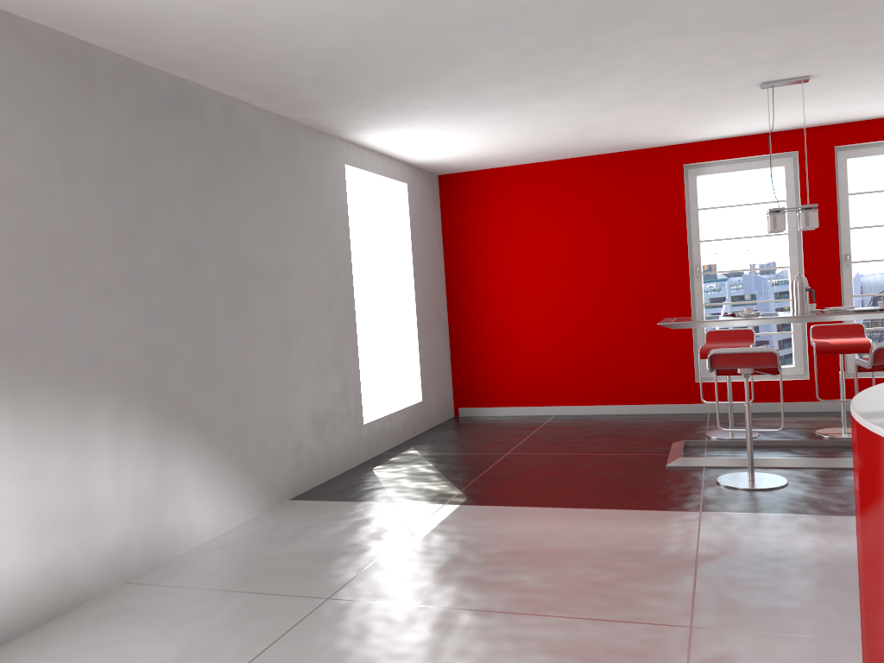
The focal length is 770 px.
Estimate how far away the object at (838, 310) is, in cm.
521.3
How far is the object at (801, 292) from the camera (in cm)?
528.7
